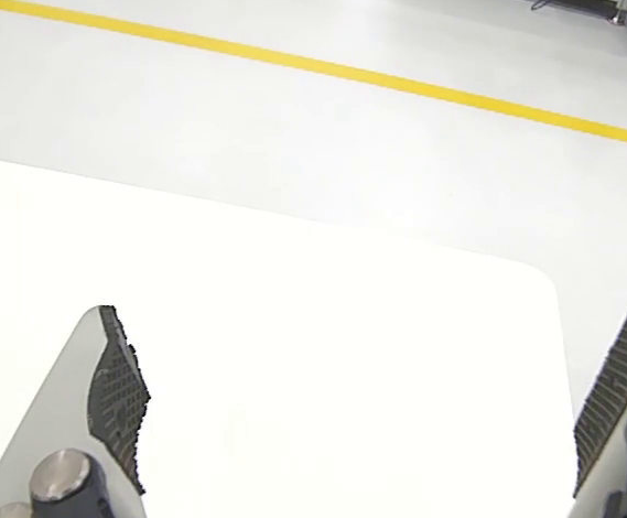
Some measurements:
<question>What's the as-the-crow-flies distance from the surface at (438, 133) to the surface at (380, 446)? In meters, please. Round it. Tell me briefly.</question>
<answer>A string stretched from the surface at (438, 133) to the surface at (380, 446) would measure 1.56 meters.</answer>
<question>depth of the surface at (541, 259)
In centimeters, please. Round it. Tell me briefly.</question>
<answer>The surface at (541, 259) sits 138 centimeters from the camera.</answer>
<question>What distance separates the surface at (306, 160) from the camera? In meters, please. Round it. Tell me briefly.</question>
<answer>The camera is separated from the surface at (306, 160) by 1.61 meters.</answer>
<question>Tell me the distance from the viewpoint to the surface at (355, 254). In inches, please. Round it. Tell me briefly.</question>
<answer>The distance between the lens and the surface at (355, 254) is 17 inches.</answer>
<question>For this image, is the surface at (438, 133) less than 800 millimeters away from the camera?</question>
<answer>No.</answer>
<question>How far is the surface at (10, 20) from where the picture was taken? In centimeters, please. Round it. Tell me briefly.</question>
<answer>Looking through the camera, the surface at (10, 20) is about 210 centimeters away.</answer>
